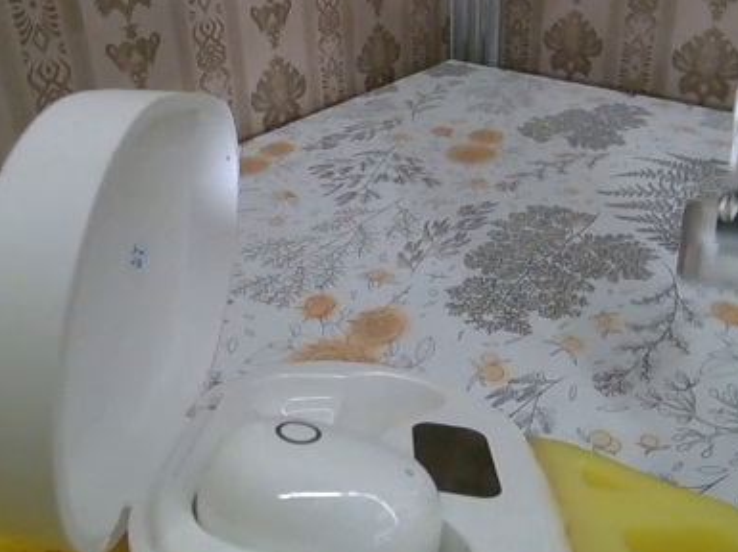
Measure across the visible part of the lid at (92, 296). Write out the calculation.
Physical size ≈ 3.6 cm
Edges: (34, 542), (141, 93)
Size in pixels = √((141 − 34)² + (542 − 93)²) = 462 px
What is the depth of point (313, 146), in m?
0.634
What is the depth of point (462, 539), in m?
0.063
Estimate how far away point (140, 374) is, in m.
0.074
